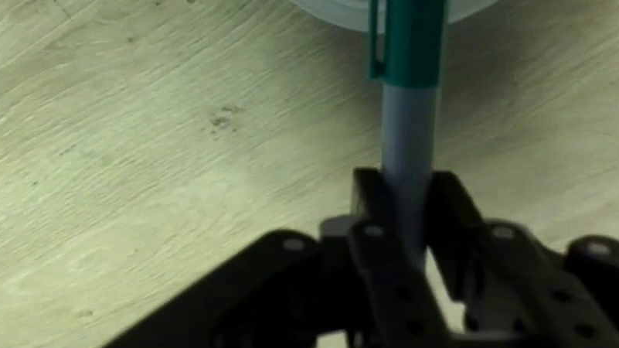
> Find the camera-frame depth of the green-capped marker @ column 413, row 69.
About 14.9 cm.
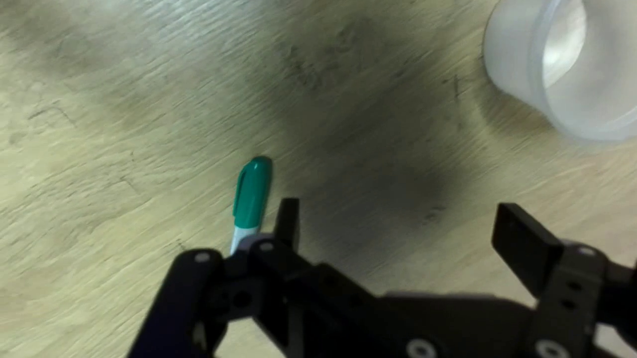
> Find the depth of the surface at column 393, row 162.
About 29.0 cm.
